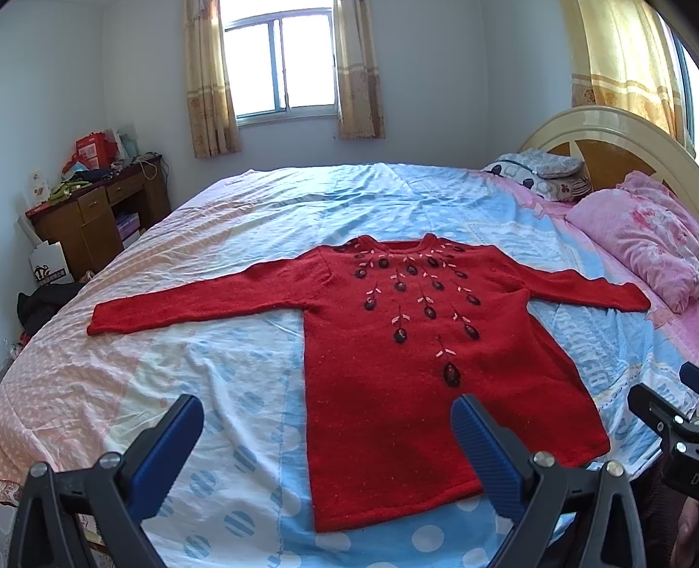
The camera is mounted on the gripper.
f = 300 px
Figure out whether the bed at (247, 233) or pixel (416, 462) is nearer the camera. Should be pixel (416, 462).
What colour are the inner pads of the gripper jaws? Dark blue.
Depth reading at pixel (410, 106), in inches? Depth: 78.7 inches.
Depth estimate for pixel (398, 334), please. Report lengths in inches. It's 13.3 inches away.
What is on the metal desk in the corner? The desk looks wooden, not metal; a red bag and other clutter are on it.
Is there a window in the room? Yes, there is a window on the back wall.
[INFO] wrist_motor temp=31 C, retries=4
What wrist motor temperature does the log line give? 31 C.
Looking at this photo, is pixel (291, 347) or pixel (421, 297) farther from where the picture was taken? The more distant is pixel (421, 297).
